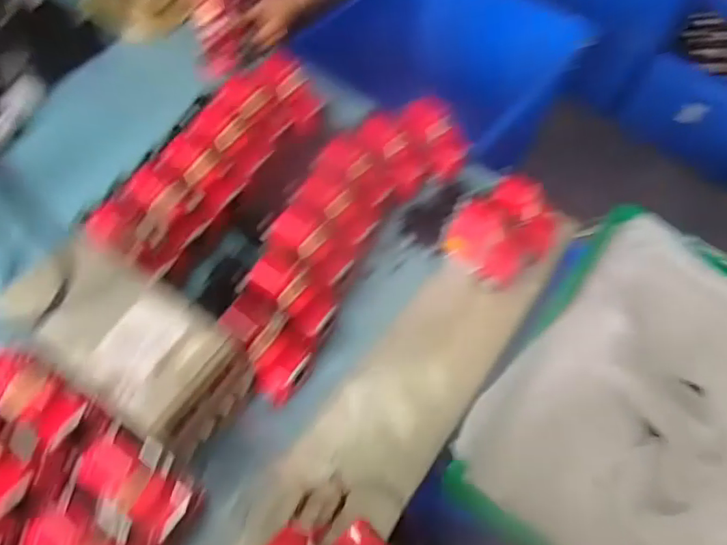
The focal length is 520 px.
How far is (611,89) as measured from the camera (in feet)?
7.310

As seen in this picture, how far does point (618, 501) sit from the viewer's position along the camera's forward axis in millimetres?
627

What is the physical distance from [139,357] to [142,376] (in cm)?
2.1

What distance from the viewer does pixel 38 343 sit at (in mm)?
588

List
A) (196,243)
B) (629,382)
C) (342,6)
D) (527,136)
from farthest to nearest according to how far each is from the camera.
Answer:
(527,136), (342,6), (196,243), (629,382)

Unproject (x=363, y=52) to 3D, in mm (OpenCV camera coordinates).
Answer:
(0, -500, 1183)

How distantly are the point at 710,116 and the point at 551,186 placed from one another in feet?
2.199

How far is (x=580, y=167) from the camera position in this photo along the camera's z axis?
2412 millimetres

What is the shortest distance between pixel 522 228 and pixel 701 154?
1.851m

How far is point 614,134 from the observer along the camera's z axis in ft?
7.557

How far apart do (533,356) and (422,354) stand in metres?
0.154

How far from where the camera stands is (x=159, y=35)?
3.469 feet

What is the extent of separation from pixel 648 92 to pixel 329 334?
6.765 ft

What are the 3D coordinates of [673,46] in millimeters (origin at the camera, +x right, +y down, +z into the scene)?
(1234, -902, 2085)

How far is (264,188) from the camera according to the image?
32.23 inches

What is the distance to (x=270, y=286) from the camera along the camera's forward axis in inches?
27.16

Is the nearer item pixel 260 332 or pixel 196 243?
pixel 260 332

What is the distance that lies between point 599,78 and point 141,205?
83.84 inches

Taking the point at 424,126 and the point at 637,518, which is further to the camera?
the point at 424,126

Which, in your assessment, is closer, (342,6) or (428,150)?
(428,150)

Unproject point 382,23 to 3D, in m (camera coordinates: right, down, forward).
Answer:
(0.044, -0.575, 1.200)

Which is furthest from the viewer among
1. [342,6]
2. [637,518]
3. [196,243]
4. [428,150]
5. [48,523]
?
[342,6]

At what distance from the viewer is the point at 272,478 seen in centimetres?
64.8
